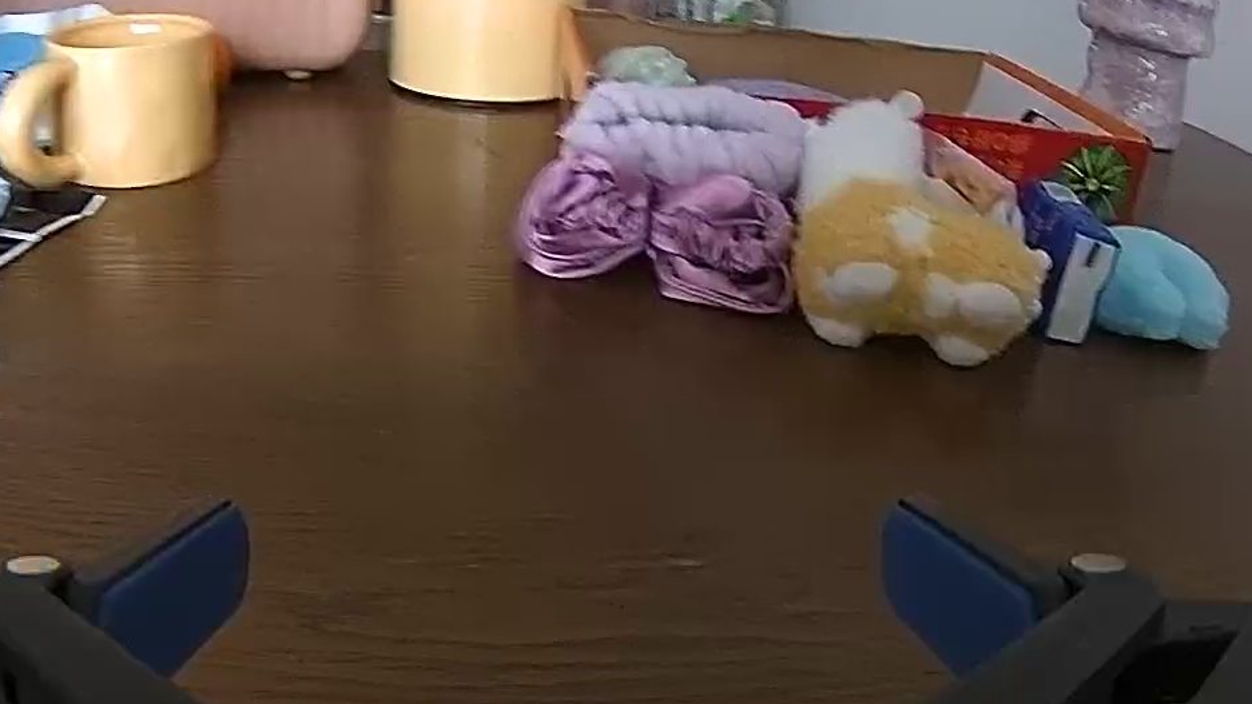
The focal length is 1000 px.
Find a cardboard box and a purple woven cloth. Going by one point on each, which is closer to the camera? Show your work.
Cardboard box: pixel (1097, 146), depth ≈ 49.8 cm
Purple woven cloth: pixel (719, 237), depth ≈ 41.1 cm
Depths: 41.1 < 49.8
Closer to the camera: purple woven cloth
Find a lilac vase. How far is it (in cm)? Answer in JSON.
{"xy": [1149, 2], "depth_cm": 75.5}
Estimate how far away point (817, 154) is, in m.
0.404
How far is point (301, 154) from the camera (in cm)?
56.6
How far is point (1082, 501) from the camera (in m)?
0.301
